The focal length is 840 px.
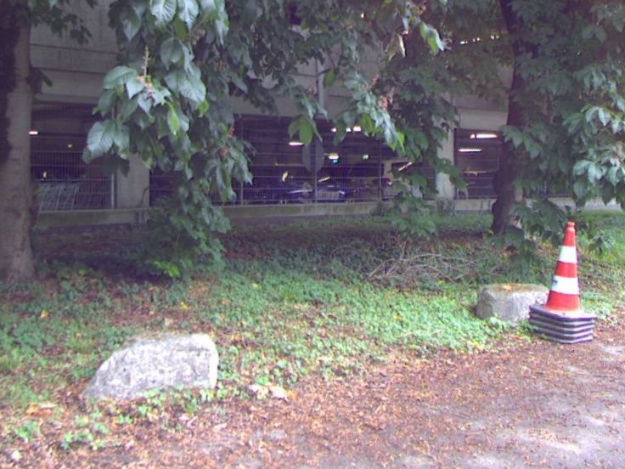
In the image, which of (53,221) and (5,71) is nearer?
(5,71)

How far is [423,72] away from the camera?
359 inches

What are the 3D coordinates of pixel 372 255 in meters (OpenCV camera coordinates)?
(0.66, 0.22, 9.62)

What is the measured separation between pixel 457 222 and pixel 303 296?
27.5 ft

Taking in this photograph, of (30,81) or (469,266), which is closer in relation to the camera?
(30,81)

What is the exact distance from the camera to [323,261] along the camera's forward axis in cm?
1038

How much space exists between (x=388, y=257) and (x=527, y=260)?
1.52m

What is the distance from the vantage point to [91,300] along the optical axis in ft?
21.6

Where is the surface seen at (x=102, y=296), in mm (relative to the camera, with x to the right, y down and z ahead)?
(-1741, 490, 6880)

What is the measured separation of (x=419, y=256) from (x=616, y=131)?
2.81 metres

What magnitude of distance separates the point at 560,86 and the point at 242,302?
4077 mm

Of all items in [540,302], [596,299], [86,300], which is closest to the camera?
[86,300]

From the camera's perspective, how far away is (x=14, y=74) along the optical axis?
6.82 m

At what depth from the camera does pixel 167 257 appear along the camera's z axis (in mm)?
7866

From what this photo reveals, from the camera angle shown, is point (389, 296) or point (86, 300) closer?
point (86, 300)

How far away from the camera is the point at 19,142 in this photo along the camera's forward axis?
6.88 metres

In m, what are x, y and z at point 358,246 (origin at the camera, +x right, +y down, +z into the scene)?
(0.59, 0.14, 11.24)

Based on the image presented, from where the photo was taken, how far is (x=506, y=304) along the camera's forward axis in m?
7.54

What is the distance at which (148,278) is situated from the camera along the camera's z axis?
25.4 feet

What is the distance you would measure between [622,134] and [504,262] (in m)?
1.92

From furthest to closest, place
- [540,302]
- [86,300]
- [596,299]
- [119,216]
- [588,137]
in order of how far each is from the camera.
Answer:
1. [119,216]
2. [588,137]
3. [596,299]
4. [540,302]
5. [86,300]

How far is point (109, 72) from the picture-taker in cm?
351

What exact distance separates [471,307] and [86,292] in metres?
3.31
